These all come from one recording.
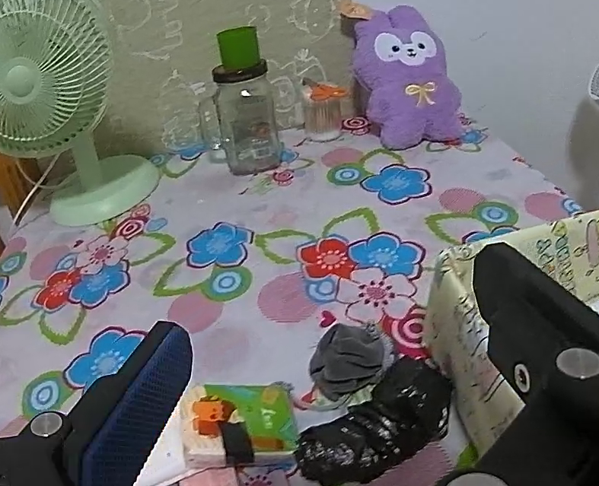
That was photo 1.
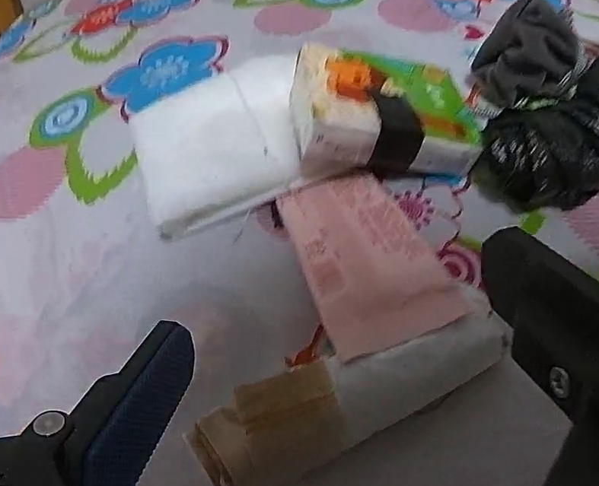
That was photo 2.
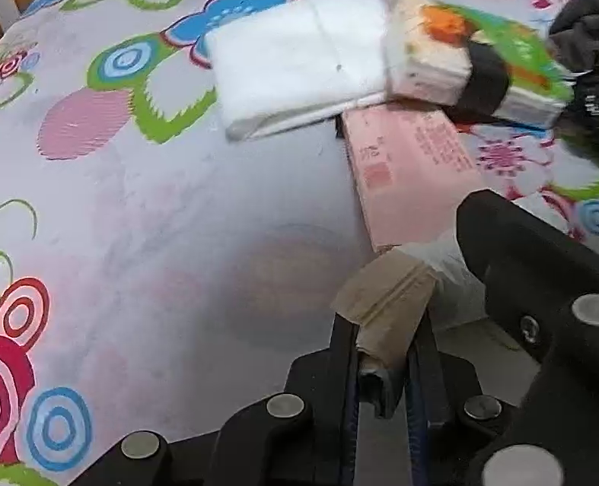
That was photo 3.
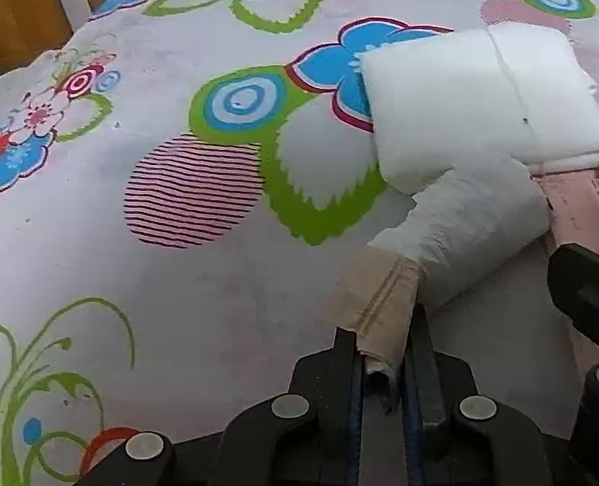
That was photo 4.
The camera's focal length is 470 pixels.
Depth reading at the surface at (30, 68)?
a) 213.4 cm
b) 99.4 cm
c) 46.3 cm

c

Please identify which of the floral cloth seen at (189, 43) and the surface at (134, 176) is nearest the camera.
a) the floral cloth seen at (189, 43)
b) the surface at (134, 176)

b

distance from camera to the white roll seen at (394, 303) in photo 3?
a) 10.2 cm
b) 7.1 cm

a

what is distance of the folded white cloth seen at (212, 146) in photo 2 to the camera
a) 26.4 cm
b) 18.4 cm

b

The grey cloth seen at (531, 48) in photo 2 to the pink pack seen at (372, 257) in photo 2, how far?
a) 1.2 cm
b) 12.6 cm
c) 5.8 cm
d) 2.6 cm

b

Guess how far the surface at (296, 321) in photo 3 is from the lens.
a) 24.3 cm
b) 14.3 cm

b

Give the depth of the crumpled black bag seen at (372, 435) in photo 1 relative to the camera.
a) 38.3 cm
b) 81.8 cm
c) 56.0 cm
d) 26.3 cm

d

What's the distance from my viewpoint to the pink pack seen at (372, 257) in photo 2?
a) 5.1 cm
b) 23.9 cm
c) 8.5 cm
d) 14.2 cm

d

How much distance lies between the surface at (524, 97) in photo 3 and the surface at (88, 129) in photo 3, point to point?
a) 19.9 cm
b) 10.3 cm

a

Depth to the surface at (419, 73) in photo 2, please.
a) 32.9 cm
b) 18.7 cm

b

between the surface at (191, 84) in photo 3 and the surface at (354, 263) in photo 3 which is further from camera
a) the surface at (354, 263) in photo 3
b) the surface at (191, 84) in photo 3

b

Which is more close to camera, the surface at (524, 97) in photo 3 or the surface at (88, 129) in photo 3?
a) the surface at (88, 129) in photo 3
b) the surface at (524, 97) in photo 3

b

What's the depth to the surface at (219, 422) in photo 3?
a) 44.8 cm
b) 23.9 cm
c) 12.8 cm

c

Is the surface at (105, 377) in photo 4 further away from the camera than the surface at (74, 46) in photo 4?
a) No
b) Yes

a

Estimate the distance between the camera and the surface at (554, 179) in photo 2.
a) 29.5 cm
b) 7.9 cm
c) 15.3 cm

c

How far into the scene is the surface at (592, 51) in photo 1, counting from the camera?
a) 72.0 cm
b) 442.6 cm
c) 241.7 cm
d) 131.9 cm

a

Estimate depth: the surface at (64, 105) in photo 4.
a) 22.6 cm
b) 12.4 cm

a

